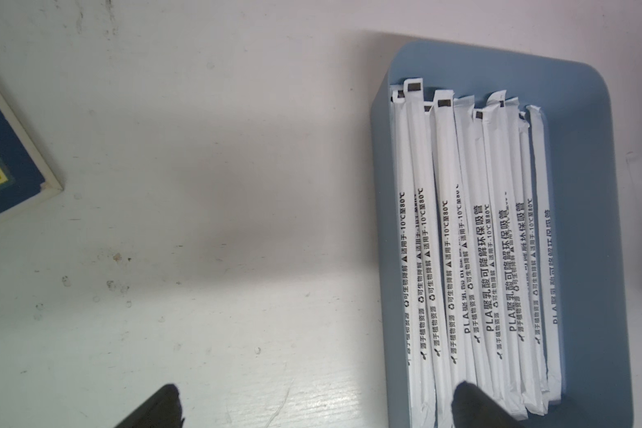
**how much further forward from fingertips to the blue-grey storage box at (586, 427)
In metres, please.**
~0.070 m

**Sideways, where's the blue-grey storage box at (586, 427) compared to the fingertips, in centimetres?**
right by 20.8 cm

